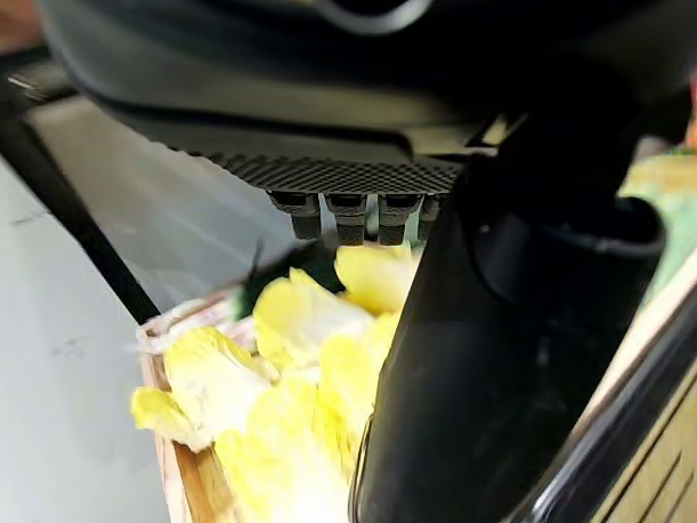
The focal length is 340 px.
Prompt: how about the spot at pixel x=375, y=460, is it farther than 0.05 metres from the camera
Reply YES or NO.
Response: YES.

